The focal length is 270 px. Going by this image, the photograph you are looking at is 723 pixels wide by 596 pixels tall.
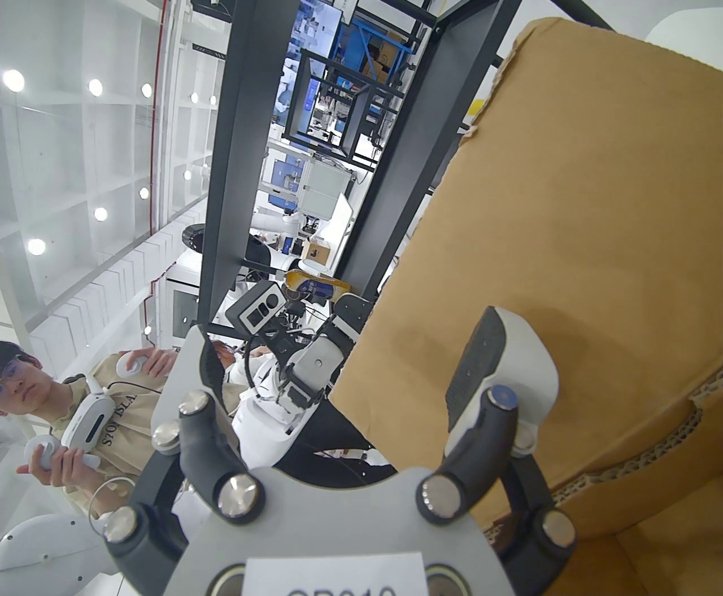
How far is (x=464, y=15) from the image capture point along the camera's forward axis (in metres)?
0.500

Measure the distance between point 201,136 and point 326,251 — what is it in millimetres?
4770

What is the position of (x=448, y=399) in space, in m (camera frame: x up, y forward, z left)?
(-0.035, 0.092, -0.033)

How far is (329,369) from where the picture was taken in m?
0.298

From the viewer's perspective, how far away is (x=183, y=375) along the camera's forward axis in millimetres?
90

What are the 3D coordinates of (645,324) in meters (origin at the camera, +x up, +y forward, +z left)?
(-0.009, 0.091, -0.106)

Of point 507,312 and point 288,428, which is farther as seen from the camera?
point 288,428

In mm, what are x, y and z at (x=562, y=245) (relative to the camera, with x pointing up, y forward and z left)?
(20, 101, -81)

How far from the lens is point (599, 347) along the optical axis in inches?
3.94

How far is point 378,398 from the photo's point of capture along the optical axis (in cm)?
15.6

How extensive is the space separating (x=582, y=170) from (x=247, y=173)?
22.50 inches

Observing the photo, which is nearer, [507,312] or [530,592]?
[530,592]

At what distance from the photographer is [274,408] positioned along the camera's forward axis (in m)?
0.416

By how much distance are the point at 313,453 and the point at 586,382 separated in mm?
823

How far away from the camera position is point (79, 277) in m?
3.876

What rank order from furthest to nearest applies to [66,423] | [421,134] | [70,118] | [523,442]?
[70,118] → [66,423] → [421,134] → [523,442]

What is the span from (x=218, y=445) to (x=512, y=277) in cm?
11.9

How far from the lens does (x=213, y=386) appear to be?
3.59 inches

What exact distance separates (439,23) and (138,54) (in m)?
5.205

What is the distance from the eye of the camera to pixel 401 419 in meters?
0.151

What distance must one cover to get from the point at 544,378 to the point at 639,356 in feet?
0.181

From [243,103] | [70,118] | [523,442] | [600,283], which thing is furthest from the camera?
[70,118]
